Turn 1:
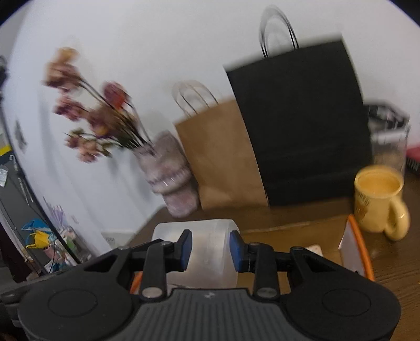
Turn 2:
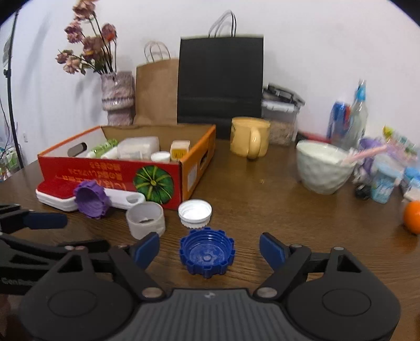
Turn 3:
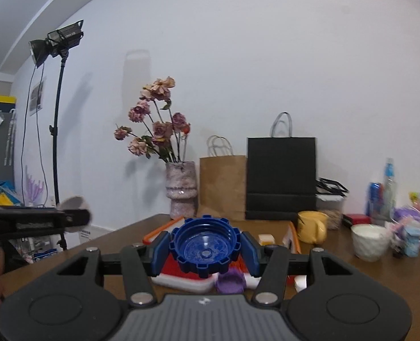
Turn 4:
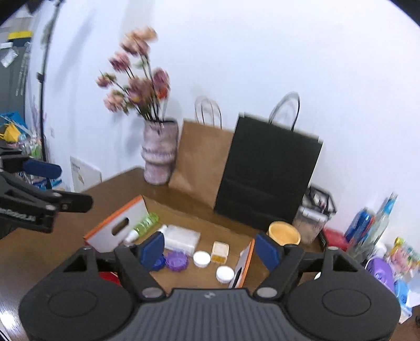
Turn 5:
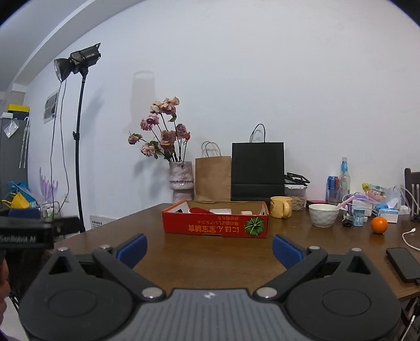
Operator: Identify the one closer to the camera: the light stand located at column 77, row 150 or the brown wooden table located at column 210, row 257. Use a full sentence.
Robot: From the camera's viewpoint, the closer of the light stand located at column 77, row 150 and the brown wooden table located at column 210, row 257 is the brown wooden table.
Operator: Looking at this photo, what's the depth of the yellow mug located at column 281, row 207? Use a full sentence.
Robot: The range from the camera to the yellow mug located at column 281, row 207 is 29.8 inches.
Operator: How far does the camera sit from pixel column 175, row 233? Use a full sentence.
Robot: The range from the camera to pixel column 175, row 233 is 24.0 inches.
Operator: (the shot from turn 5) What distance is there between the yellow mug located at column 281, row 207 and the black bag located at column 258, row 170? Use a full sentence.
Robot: The distance from the yellow mug located at column 281, row 207 to the black bag located at column 258, row 170 is 8.9 inches.
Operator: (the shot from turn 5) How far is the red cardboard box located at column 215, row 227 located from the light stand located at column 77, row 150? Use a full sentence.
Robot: The distance of the red cardboard box located at column 215, row 227 from the light stand located at column 77, row 150 is about 37.8 inches.
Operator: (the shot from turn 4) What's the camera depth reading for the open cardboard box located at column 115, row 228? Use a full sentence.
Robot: The distance between the lens and the open cardboard box located at column 115, row 228 is 17.4 inches.
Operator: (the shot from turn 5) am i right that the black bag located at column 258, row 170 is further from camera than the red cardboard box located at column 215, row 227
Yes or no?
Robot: Yes.
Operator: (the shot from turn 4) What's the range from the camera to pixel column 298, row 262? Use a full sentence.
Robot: Pixel column 298, row 262 is at a depth of 3.0 inches.
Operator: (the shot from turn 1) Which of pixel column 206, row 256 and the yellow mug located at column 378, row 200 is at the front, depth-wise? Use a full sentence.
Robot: Between pixel column 206, row 256 and the yellow mug located at column 378, row 200, the one that comes first in depth is pixel column 206, row 256.
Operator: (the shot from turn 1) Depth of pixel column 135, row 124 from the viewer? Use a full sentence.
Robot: In camera coordinates, pixel column 135, row 124 has a depth of 20.1 inches.
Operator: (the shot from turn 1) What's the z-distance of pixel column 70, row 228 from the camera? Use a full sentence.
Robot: Relative to the camera, pixel column 70, row 228 sits at a depth of 57.4 inches.
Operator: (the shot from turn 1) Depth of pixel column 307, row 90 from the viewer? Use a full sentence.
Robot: Measured from the camera, pixel column 307, row 90 is 11.7 inches away.
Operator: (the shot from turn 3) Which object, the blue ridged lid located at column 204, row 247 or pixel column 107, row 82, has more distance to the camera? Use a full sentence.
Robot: Between the blue ridged lid located at column 204, row 247 and pixel column 107, row 82, the object deeper in the scene is pixel column 107, row 82.
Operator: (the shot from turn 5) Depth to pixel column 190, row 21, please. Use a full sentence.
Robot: From the lens, pixel column 190, row 21 is about 39.5 inches away.
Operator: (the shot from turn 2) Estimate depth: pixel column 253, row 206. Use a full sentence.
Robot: Pixel column 253, row 206 is at a depth of 11.0 inches.
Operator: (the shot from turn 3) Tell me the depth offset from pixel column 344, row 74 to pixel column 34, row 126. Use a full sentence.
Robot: The depth offset of pixel column 34, row 126 relative to pixel column 344, row 74 is 33.8 inches.
